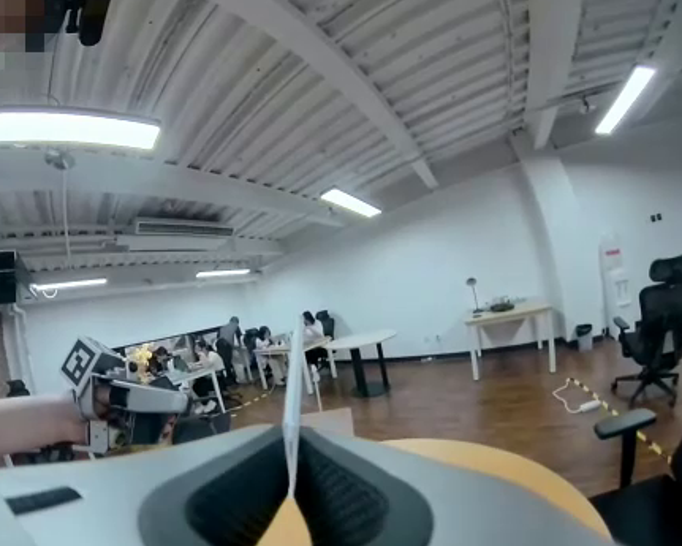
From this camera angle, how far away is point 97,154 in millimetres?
1283

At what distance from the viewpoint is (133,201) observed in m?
2.143

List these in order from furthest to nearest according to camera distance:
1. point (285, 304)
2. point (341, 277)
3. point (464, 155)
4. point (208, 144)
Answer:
1. point (285, 304)
2. point (341, 277)
3. point (464, 155)
4. point (208, 144)

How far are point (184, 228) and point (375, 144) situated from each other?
2696mm

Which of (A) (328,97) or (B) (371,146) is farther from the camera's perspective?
(B) (371,146)

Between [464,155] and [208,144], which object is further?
[464,155]

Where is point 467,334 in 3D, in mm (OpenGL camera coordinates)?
(2021, -922, -3590)

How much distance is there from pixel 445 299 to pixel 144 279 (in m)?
5.732

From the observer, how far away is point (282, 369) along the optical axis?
4.249 metres

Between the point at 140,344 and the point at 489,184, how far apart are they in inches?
281.72

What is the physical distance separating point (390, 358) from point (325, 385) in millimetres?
1312

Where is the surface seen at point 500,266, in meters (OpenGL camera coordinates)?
(2.364, 0.132, -3.341)

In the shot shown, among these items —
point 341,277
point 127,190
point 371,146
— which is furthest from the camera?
point 341,277

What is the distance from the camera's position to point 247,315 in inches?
229.91

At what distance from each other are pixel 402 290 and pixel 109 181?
164.48 inches

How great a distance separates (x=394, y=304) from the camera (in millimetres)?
4199

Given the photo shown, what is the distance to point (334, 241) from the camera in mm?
4768

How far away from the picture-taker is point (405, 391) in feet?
9.454

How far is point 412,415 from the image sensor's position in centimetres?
226.9

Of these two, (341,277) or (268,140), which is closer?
(268,140)

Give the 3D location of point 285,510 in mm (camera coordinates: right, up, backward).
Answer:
(-132, -714, -503)

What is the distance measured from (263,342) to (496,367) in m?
3.915

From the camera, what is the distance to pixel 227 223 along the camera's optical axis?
374.9cm
